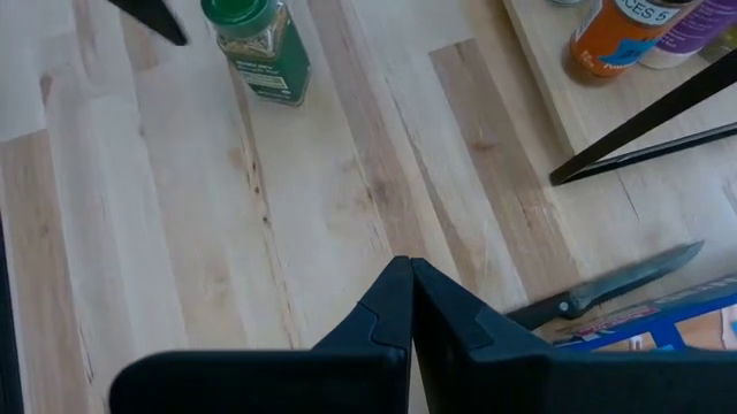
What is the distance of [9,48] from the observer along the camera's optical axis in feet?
1.18

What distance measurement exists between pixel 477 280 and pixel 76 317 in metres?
0.33

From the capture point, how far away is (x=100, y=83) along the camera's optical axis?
34.7 cm

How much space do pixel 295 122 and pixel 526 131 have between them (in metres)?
0.20

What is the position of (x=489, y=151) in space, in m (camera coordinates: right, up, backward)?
(0.095, 0.048, -0.309)

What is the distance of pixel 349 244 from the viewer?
11.89 inches

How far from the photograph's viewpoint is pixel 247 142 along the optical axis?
0.33 meters

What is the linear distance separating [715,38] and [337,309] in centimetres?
32.3

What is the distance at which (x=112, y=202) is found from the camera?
0.32m

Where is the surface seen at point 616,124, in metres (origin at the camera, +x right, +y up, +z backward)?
(0.169, 0.059, -0.259)

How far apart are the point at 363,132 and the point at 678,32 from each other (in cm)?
22.4

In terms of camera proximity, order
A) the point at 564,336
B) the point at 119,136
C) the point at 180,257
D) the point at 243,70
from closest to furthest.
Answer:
the point at 564,336
the point at 243,70
the point at 180,257
the point at 119,136

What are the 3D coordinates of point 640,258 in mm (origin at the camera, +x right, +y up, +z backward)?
(204, -38, -284)

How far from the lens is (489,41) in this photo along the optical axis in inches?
12.92

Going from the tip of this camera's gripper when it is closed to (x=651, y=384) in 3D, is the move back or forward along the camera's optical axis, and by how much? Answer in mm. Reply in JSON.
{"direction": "back", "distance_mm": 74}

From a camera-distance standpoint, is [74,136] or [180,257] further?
[74,136]

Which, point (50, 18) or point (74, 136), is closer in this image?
point (74, 136)

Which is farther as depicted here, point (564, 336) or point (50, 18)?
point (50, 18)

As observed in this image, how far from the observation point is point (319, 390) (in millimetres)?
35

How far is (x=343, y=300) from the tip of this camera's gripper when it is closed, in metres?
0.20

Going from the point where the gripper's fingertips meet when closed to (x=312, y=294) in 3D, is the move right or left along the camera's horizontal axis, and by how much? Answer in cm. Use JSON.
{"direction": "left", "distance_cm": 6.0}

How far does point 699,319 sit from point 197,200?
368mm

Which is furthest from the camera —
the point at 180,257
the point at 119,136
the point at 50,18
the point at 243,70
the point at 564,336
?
the point at 50,18

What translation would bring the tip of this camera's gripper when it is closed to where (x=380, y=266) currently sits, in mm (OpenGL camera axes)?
(-7, -27, -188)

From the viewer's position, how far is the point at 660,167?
0.30 meters

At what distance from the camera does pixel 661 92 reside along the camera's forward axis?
0.26 m

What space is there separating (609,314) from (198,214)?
1.091 feet
